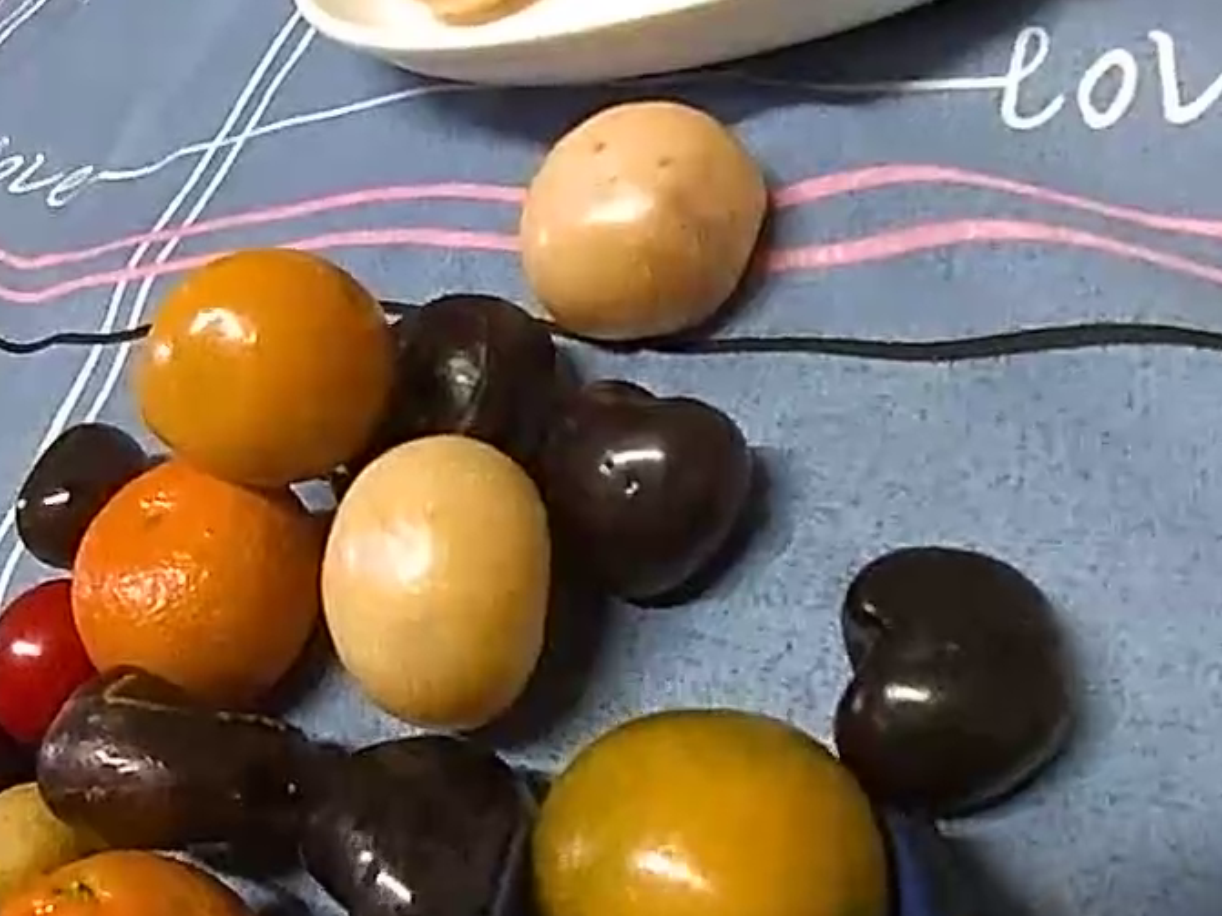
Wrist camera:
distance the yellow fruit seen at (x=714, y=882) to the dark heart-shaped fruit seen at (x=958, y=700) ... 0.035 m
the dark heart-shaped fruit seen at (x=958, y=700) span across ... 0.025 m
the yellow fruit seen at (x=714, y=882) depth ... 0.103 m
